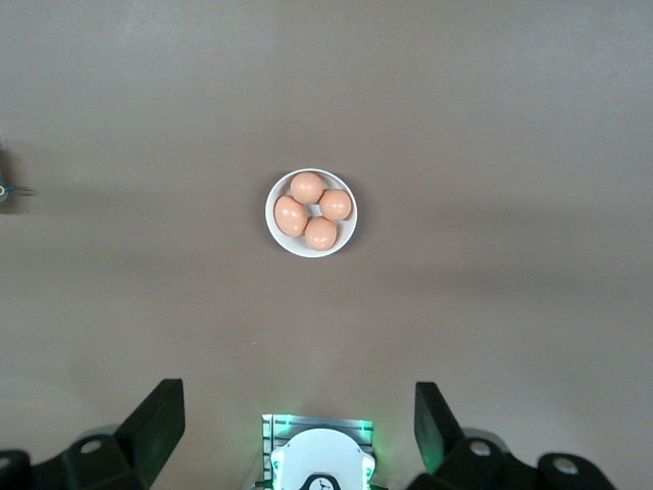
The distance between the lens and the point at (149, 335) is 25.4in.
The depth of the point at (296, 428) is 27.9in.
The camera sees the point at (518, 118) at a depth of 19.9in.
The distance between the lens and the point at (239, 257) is 23.2in.
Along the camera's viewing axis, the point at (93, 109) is 20.6in out.
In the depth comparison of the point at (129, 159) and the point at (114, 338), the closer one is the point at (129, 159).
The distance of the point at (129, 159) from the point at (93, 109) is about 3.0in.
